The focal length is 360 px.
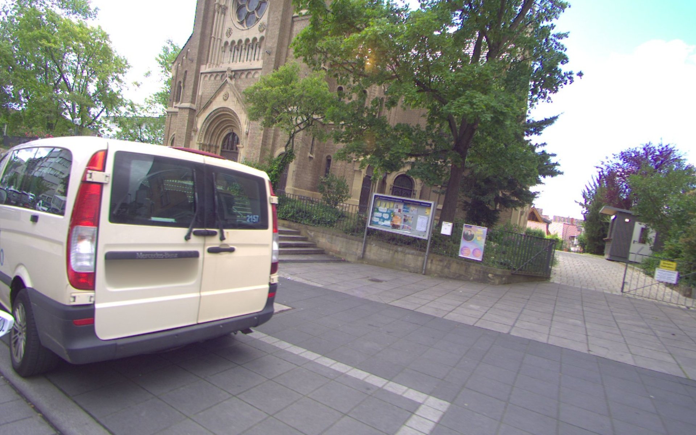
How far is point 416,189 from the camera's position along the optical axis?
27487 mm

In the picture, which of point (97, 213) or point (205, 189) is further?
point (205, 189)

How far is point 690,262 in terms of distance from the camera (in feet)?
34.5

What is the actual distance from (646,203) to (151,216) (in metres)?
18.7

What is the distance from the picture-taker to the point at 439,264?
10.1 m

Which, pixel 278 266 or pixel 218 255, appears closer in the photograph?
pixel 218 255

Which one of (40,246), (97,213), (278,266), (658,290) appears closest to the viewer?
(97,213)

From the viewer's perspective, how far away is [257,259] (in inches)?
134

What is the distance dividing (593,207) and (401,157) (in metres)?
37.5

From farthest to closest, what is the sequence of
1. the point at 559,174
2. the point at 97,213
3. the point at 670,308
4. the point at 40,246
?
the point at 559,174, the point at 670,308, the point at 40,246, the point at 97,213

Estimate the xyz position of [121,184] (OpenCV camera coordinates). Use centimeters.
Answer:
(-156, -28, 245)

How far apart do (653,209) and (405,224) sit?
11997mm

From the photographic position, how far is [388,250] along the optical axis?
11.0 meters

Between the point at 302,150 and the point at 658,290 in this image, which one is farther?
the point at 302,150

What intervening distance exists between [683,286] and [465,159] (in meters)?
7.43

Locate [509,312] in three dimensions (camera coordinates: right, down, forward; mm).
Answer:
(3030, 1544, 6763)

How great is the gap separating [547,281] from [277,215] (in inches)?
367

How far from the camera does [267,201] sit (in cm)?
346

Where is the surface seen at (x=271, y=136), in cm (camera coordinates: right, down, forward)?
(-428, -476, 1960)

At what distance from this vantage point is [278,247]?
3636 mm

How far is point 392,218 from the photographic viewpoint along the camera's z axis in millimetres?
10954

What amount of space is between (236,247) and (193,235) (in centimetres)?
42

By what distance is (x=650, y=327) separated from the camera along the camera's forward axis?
21.4 ft
